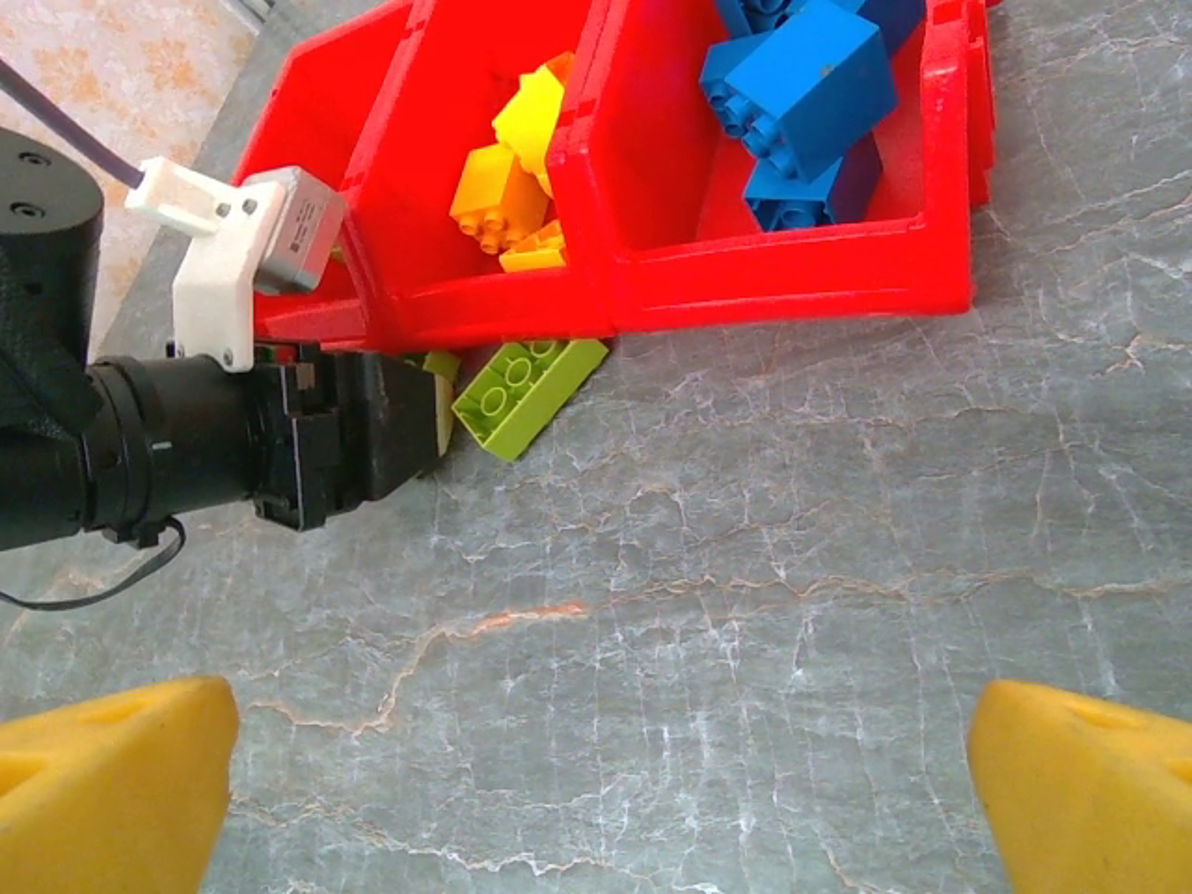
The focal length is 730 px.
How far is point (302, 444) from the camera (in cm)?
25.8
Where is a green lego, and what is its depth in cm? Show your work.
Pixel: (511, 401)
Opposite edges: (476, 441), (563, 341)
Span in pixels = sqrt((563 - 476)^2 + (441 - 341)^2) = 133 px
Physical span: about 5.4 cm
Distance = focal length * physical span / span in pixels = 730 * 5.4 / 133 = 29.6 cm
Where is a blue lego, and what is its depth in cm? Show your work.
Pixel: (785, 203)
Opposite edges: (751, 206), (880, 173)
Span in pixels = sqrt((880 - 751)^2 + (206 - 173)^2) = 133 px
Physical span: about 4.8 cm
Distance = focal length * physical span / span in pixels = 730 * 4.8 / 133 = 26.3 cm
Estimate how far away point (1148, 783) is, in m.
0.07
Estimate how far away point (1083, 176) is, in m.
0.23
